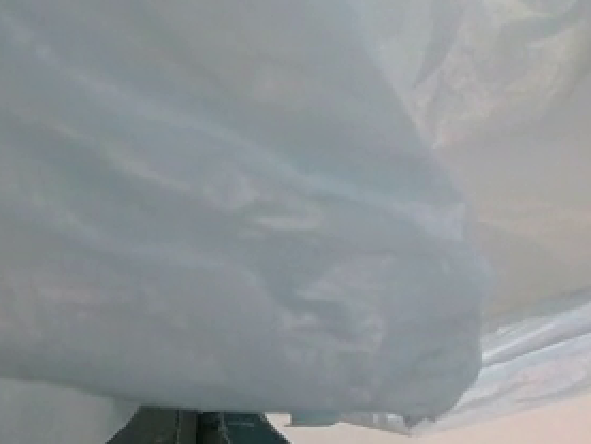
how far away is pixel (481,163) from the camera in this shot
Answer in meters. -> 0.291 meters
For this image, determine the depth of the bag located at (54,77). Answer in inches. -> 10.1 inches
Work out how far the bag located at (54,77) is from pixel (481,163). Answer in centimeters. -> 14.2 centimeters
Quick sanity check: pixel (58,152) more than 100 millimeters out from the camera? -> yes
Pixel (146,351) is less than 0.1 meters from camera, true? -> no
